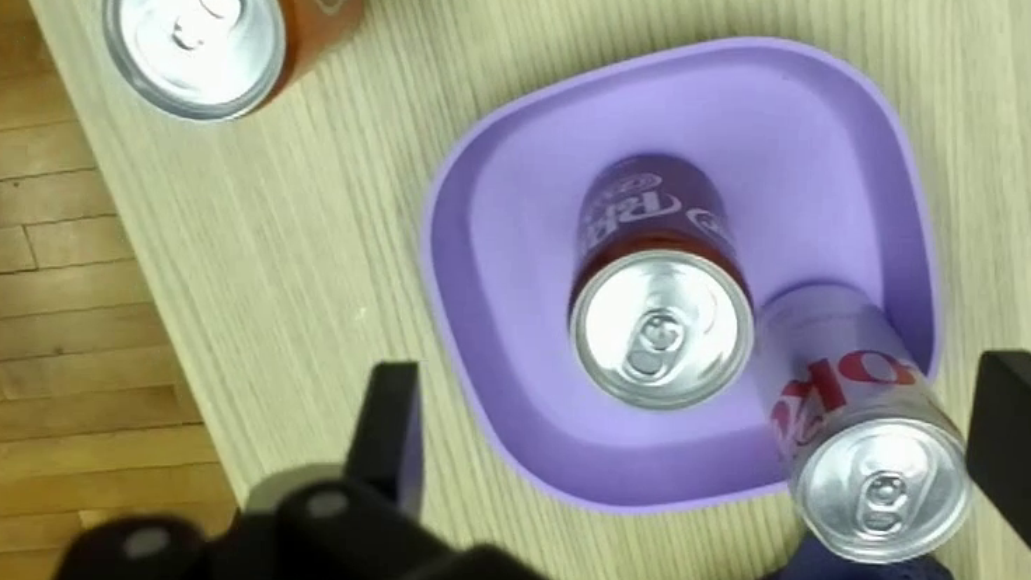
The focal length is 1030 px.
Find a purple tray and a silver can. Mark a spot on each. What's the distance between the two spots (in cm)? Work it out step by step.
Purple tray: pixel (754, 107), depth ≈ 38.2 cm
Silver can: pixel (866, 432), depth ≈ 31.7 cm
Offset across the image ≈ 11.4 cm
Depth offset = 38.2 - 31.7 = 6.5 cm
Distance = sqrt(offset across the image^2 + depth offset^2) = sqrt(11.4^2 + 6.5^2) = 13.1 cm
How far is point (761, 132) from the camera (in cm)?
38.5
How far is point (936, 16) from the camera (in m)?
0.365
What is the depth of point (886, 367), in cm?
33.9
